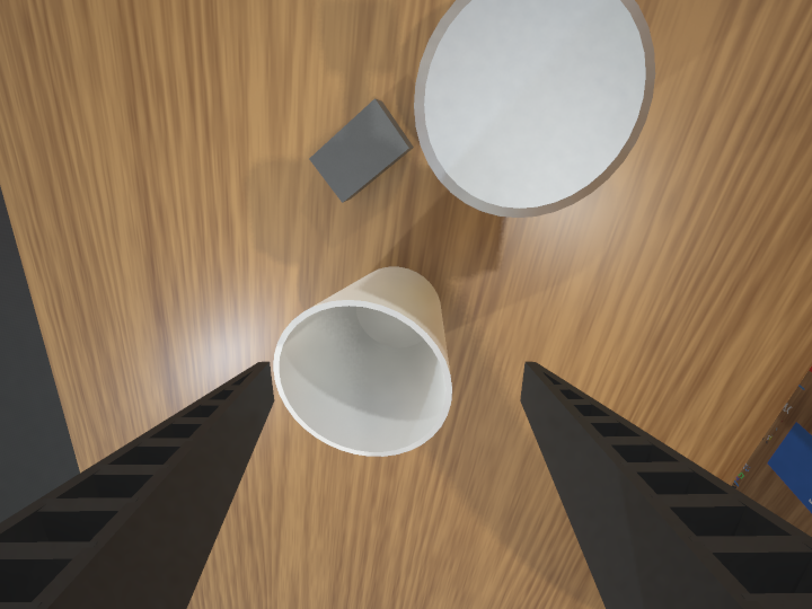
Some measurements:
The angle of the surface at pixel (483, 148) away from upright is 90°.
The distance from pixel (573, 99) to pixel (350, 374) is 19.3 centimetres.
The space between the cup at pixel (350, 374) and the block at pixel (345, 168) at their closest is 4.7 centimetres.
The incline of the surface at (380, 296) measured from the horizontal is 82°.
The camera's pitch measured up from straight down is 25°.
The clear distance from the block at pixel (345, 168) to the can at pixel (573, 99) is 1.9 centimetres.
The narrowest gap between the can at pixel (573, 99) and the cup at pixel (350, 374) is 5.7 centimetres.
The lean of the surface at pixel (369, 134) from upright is 90°.
